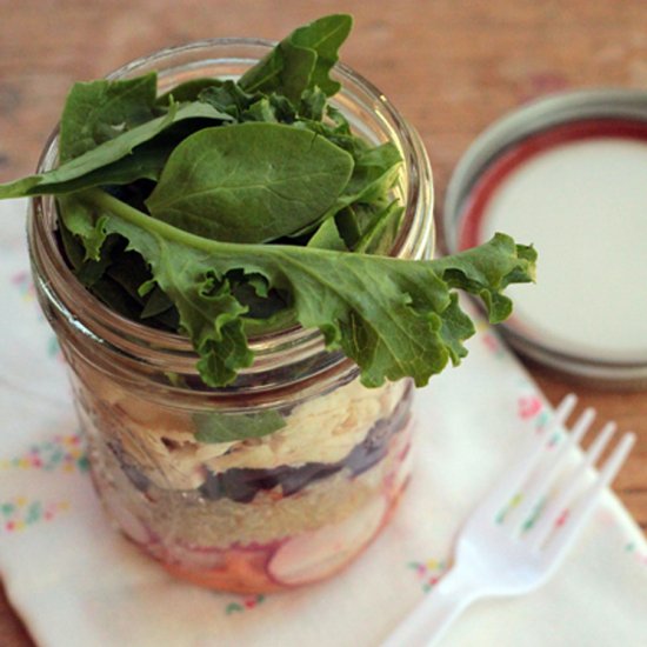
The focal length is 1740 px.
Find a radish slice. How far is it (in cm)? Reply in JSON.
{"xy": [326, 547], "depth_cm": 42.9}
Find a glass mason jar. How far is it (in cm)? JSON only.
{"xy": [292, 378], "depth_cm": 36.8}
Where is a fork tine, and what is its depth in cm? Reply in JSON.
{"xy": [588, 501], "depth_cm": 45.0}
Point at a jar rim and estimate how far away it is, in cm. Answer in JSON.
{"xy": [173, 341], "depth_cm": 35.4}
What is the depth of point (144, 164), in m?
0.37
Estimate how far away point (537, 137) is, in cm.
53.0
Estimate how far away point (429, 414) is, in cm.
47.3
